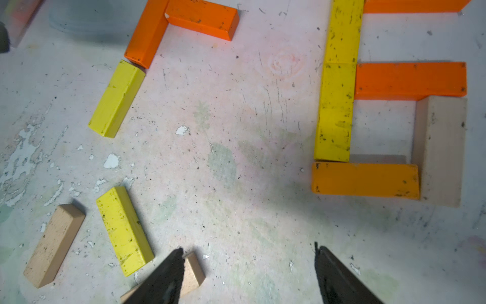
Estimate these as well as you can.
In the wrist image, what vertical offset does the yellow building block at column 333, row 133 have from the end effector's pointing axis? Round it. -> 0.03 meters up relative to the gripper axis.
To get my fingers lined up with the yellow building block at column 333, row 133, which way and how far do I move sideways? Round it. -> Roughly 0.08 meters to the right for the yellow building block at column 333, row 133.
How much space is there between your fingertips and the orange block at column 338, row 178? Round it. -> 0.11 meters from the fingertips.
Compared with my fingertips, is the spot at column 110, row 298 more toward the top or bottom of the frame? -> The spot at column 110, row 298 is nearer the bottom of the frame than the fingertips.
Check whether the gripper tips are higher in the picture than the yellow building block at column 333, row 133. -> No.
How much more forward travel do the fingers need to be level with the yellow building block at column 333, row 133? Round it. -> 0.09 meters or so.
